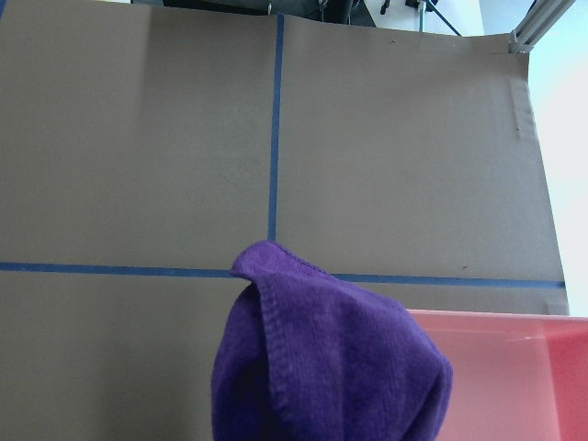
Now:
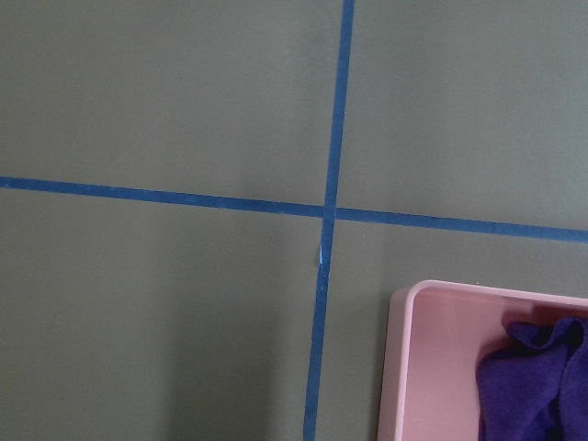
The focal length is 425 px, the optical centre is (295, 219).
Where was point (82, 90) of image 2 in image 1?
[86, 197]
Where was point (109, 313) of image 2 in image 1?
[109, 362]
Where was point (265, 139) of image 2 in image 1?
[223, 227]
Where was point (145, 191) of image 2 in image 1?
[136, 268]
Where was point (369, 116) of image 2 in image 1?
[293, 210]
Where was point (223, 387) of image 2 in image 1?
[200, 410]
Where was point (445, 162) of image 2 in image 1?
[343, 237]
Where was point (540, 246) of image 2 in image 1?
[408, 289]
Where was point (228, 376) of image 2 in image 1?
[203, 401]
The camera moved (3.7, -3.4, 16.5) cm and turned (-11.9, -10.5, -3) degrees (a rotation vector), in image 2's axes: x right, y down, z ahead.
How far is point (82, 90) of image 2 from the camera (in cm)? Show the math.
Same point in image 1: (86, 197)
Lens distortion: small
With the camera's turn undone = (86, 197) rotated by (11.9, 10.5, 3) degrees = (174, 102)
Disparity in x = 174 - 82 = 92 px
Pixels from centre = 174 - 295 = -121 px
Depth = (focal length * move right - pixels from centre * move ahead) / disparity = (425 * 3.7 - (-121) * 16.5) / 92 = (1572.5 - (-1996.5)) / 92 = 3569 / 92 = 38.8 cm
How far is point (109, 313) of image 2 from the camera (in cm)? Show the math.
Same point in image 1: (109, 362)
Lens distortion: small
With the camera's turn undone = (109, 362) rotated by (11.9, 10.5, 3) degrees = (197, 256)
Disparity in x = 197 - 109 = 88 px
Pixels from centre = 197 - 295 = -98 px
Depth = (focal length * move right - pixels from centre * move ahead) / disparity = (425 * 3.7 - (-98) * 16.5) / 88 = (1572.5 - (-1617)) / 88 = 3189.5 / 88 = 36.2 cm
